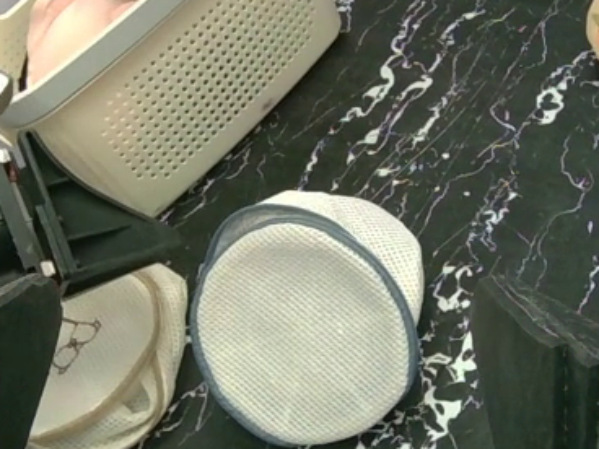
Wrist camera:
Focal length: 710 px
From the lens, the spot at (375, 213) is about 21.5 inches away.
From the lens, the spot at (249, 278) is about 19.5 inches away.
From the lens, the spot at (365, 225) is about 20.8 inches away.
From the lens, the spot at (183, 430) is about 21.5 inches away.
From the lens, the spot at (472, 200) is about 22.4 inches away.
From the lens, the spot at (591, 155) is about 21.7 inches away.
